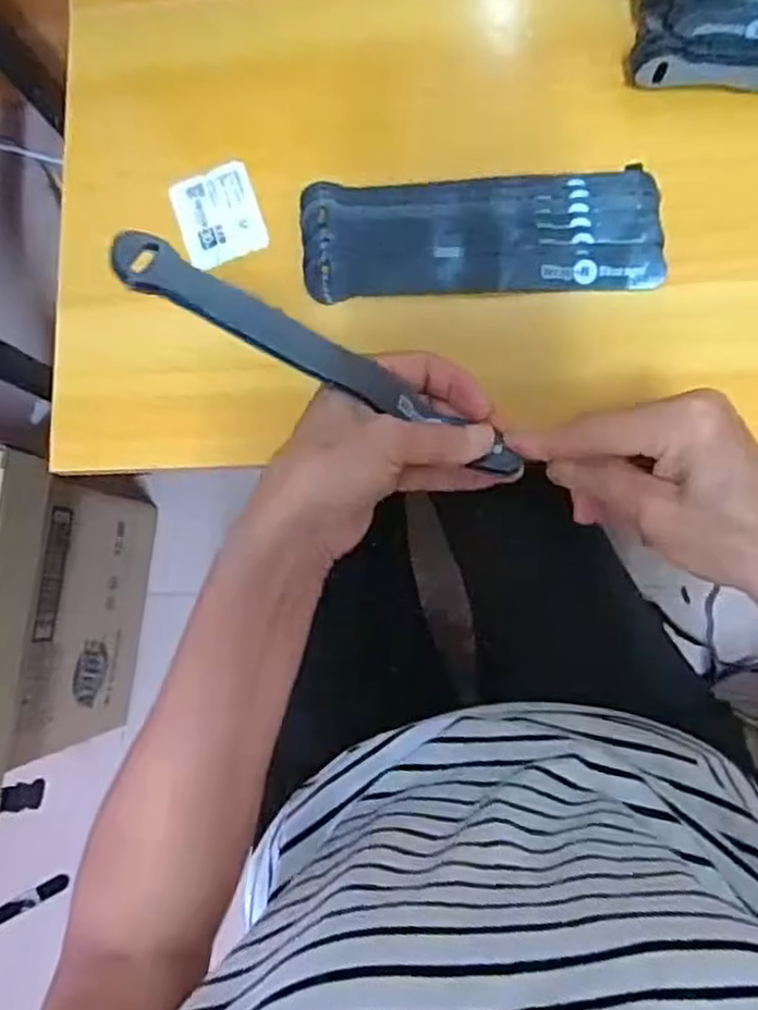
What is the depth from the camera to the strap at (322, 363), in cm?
32.4
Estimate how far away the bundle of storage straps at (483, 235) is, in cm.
42.7
